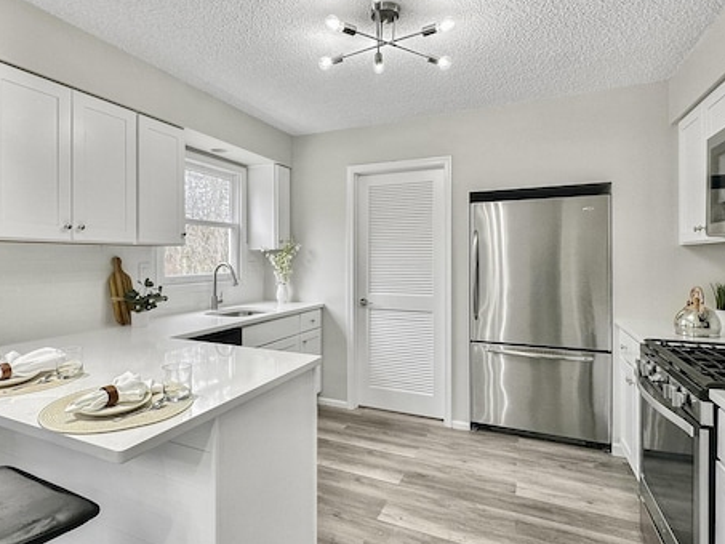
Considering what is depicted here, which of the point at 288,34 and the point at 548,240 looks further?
the point at 548,240

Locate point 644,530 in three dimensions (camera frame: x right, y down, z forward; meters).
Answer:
(1.28, 1.19, 2.14)

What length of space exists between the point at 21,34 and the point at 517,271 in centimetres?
320

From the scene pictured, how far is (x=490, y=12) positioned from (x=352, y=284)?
7.50 feet

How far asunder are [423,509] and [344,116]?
9.34ft

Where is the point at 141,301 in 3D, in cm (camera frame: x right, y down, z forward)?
(-137, 18, 263)

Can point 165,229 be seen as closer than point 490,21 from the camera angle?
No

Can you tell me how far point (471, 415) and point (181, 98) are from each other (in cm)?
309

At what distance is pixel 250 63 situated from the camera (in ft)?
8.64

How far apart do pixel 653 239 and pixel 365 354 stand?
2272mm

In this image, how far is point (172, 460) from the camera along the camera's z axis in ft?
4.03

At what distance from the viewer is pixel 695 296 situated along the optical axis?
2.58 metres

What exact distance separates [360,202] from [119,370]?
8.91ft

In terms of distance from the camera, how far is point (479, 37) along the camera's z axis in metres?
2.44

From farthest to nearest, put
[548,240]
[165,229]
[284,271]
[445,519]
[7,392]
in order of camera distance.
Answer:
[284,271], [548,240], [165,229], [445,519], [7,392]

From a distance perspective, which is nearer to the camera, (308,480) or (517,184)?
(308,480)

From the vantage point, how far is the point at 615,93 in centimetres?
323

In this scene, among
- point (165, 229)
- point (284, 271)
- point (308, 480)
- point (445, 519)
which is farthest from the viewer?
point (284, 271)

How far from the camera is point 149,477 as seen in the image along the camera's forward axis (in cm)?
125

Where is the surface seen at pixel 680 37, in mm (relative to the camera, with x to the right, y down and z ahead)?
(1634, -1211, 2507)

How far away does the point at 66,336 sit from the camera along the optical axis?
227 cm

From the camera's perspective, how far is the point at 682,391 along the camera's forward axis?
1.64 metres

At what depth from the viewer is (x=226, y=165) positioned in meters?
3.78
